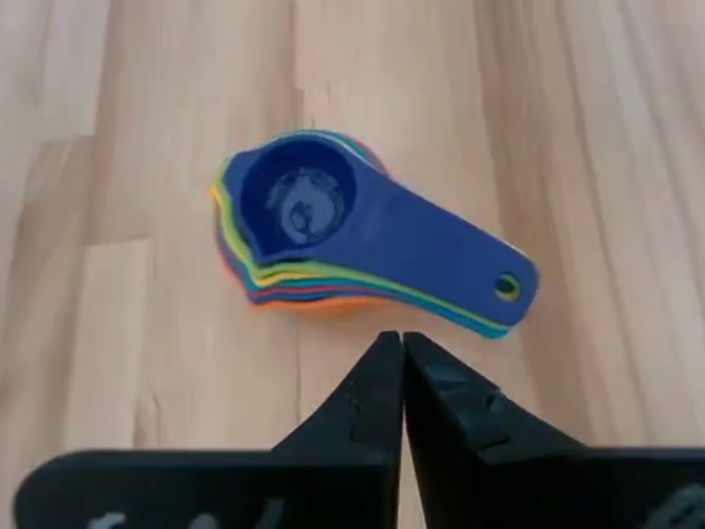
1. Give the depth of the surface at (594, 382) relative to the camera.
22 cm
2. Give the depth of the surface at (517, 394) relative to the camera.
23 cm
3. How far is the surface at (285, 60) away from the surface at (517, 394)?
24 cm
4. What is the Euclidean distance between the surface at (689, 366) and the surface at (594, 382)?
4 cm
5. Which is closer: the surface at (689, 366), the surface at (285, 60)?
the surface at (689, 366)
